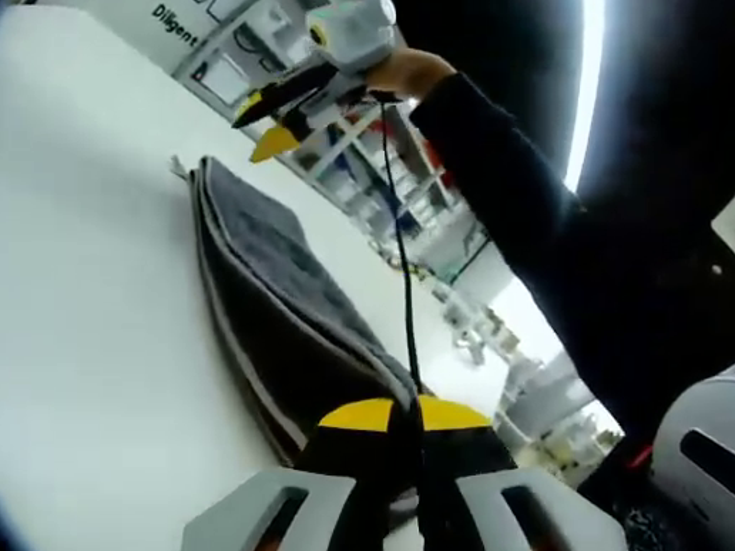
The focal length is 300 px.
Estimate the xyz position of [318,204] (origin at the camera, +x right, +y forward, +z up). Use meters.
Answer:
(-0.179, 1.058, 0.253)

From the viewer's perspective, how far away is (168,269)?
0.544 feet

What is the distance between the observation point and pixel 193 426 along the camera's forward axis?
0.100 meters

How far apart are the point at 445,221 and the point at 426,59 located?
523.3cm

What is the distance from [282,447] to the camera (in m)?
0.130

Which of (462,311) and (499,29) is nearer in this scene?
(462,311)

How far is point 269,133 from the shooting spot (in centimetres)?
27.4

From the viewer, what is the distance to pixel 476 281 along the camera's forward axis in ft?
18.837

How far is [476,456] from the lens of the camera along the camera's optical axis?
0.218ft

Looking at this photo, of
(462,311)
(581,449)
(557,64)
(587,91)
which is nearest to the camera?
(462,311)

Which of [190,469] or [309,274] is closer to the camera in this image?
[190,469]

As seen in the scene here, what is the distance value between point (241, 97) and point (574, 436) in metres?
5.780

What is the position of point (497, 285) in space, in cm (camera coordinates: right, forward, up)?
(255.2, 557.0, -21.1)

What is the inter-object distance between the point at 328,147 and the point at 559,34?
8.692ft

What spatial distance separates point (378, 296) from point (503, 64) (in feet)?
9.686

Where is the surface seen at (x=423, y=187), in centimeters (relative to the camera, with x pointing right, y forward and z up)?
(72.0, 377.9, 115.1)

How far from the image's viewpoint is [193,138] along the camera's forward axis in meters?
0.420

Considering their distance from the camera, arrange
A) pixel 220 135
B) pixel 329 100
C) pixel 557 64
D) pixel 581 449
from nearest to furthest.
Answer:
pixel 329 100
pixel 220 135
pixel 557 64
pixel 581 449

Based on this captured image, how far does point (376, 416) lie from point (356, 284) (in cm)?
45.7

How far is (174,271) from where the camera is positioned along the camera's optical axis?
0.169m

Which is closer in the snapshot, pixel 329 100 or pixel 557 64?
pixel 329 100

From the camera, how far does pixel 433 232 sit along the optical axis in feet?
17.323

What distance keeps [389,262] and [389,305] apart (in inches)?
26.10
